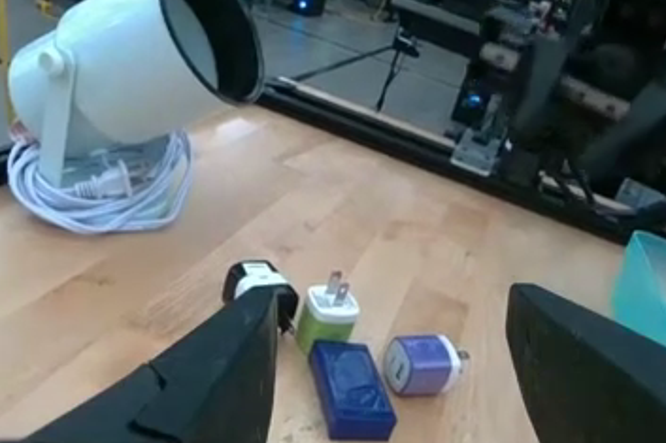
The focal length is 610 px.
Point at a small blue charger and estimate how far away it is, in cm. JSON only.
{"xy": [355, 406], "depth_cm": 32.1}
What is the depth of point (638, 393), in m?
0.068
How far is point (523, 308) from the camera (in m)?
0.099
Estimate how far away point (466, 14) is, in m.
1.204
